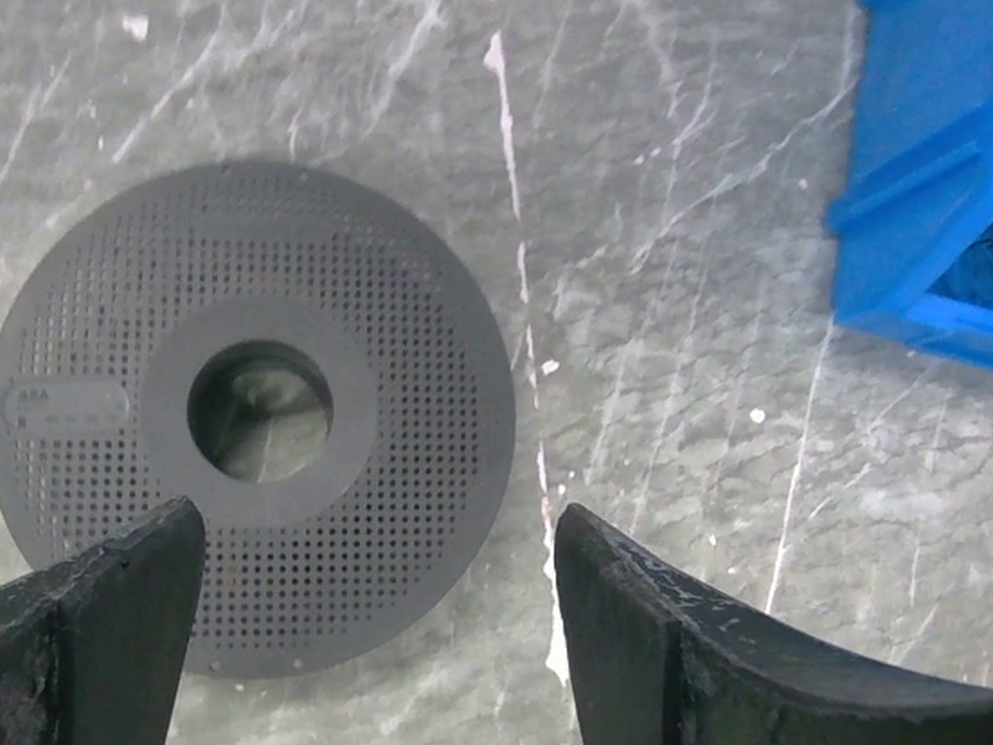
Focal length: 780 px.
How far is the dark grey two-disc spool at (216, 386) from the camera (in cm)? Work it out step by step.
Actual size ≈ 19.9 cm
Endpoints: (36, 269), (475, 554)
Size in the image = sqrt((475 - 36)^2 + (554 - 269)^2) = 523 px
Distance from the camera = focal length * actual size / size in the image = 780 * 19.9 / 523 = 29.7 cm
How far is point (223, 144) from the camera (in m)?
0.374
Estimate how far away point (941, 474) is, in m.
0.408
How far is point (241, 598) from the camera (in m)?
0.288
